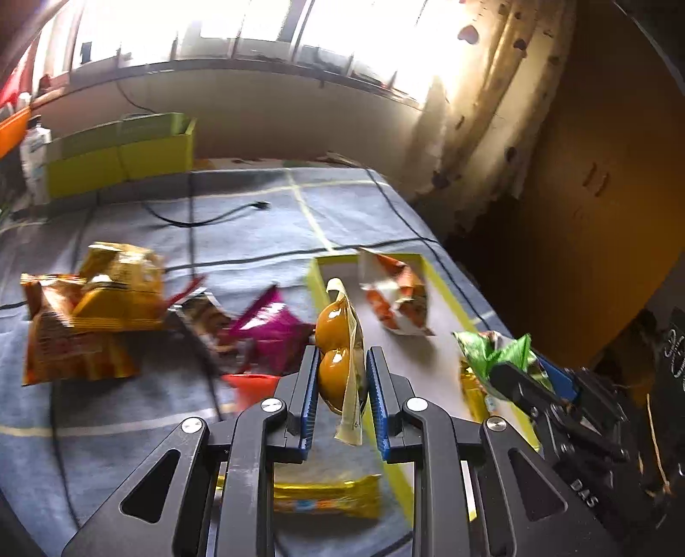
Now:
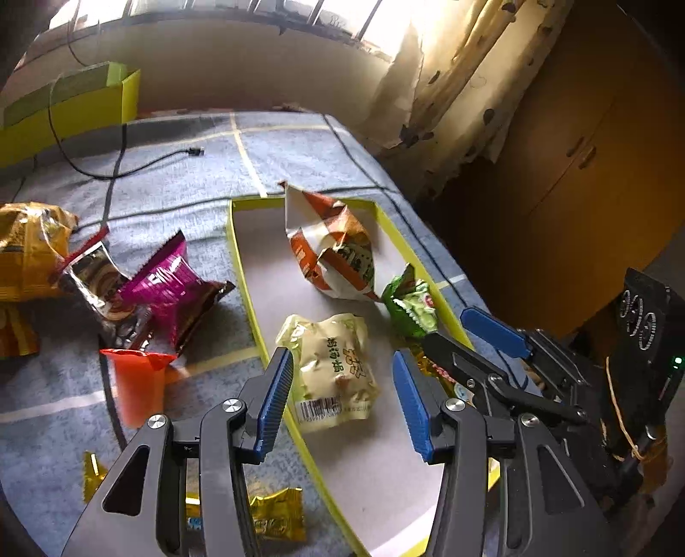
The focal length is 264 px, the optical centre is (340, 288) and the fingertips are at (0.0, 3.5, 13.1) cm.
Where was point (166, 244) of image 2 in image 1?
[267, 292]
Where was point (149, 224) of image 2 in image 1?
[238, 272]
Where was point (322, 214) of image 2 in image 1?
[391, 272]
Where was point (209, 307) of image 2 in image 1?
[307, 343]
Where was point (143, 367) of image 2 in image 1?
[266, 388]
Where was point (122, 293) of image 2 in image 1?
[230, 330]
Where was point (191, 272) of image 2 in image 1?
[292, 316]
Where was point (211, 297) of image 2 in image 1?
[308, 335]
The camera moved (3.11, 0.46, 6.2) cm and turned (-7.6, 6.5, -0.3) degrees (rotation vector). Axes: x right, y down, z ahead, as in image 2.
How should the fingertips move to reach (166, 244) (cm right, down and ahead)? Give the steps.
In image 1: (267, 292)
Lens distortion: too large to triangulate
Estimated depth ≈ 15.4 cm
Right of the camera ≈ -12.2 cm
Down from the camera ≈ -3.1 cm
From the fingertips = (right, down, depth) − fingertips = (-12.2, -3.1, 15.4) − (0.0, 3.5, 13.1) = (-12.2, -6.6, 2.3) cm
If I closed now, would that point be between the fingertips? no
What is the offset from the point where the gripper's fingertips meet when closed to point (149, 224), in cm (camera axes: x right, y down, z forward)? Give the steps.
In image 1: (238, 272)
Lens distortion: too large to triangulate
Estimated depth ≈ 18.3 cm
Right of the camera ≈ -16.8 cm
Down from the camera ≈ -5.6 cm
From the fingertips = (right, down, depth) − fingertips = (-16.8, -5.6, 18.3) − (0.0, 3.5, 13.1) = (-16.8, -9.1, 5.2) cm
If I closed now, would that point be between the fingertips? no
